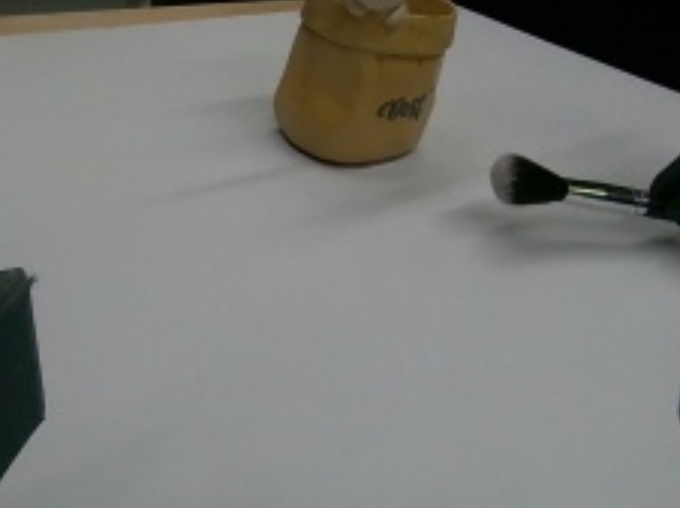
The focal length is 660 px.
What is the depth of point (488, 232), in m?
0.307
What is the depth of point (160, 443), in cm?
18.0
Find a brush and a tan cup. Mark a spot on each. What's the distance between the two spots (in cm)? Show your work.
Brush: pixel (528, 181), depth ≈ 28.6 cm
Tan cup: pixel (353, 100), depth ≈ 31.3 cm
Offset across the image ≈ 8.5 cm
Depth offset = 31.3 - 28.6 = 2.7 cm
Straight-line distance = sqrt(offset across the image^2 + depth offset^2) = sqrt(8.5^2 + 2.7^2) = 8.9 cm
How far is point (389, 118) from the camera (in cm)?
32.3
